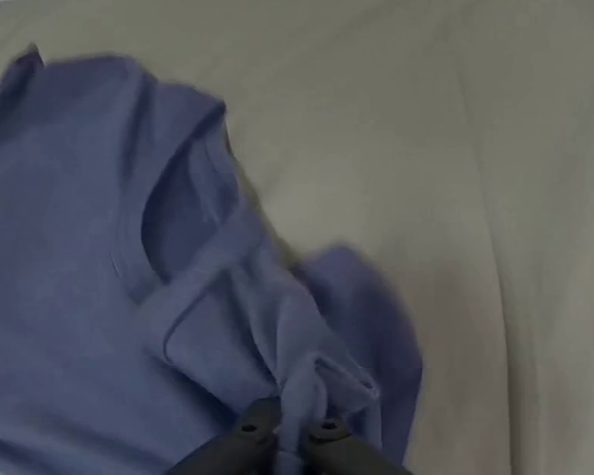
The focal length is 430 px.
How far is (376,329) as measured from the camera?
0.610ft

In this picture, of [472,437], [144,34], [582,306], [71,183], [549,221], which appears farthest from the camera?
[144,34]

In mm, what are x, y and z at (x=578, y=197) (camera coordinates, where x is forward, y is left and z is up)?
(218, -163, 22)

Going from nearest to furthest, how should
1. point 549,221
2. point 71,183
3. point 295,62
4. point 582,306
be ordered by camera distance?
point 582,306
point 549,221
point 71,183
point 295,62

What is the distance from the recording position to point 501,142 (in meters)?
0.252

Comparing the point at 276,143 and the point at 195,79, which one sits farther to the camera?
the point at 195,79

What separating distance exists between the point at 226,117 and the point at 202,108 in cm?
2.3

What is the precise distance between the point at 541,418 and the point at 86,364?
0.724 feet

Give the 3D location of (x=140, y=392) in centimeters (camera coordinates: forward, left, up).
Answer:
(19.1, 7.5, -7.4)

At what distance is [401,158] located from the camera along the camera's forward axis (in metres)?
0.258

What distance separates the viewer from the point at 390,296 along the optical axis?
0.200 m

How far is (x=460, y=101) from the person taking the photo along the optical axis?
280mm

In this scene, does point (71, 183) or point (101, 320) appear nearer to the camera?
point (101, 320)

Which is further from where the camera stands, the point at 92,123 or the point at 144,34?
the point at 144,34

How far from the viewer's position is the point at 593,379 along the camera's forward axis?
0.161 meters

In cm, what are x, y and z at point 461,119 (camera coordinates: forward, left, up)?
(27.0, -11.0, 7.9)

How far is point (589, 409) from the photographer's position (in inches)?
6.08

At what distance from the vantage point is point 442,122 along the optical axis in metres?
0.271

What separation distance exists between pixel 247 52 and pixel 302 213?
0.201 m

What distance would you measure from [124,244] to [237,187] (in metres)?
0.073

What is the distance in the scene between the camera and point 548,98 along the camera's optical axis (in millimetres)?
267

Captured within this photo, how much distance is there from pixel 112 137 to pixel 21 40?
476mm

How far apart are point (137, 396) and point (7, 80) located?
1.200ft
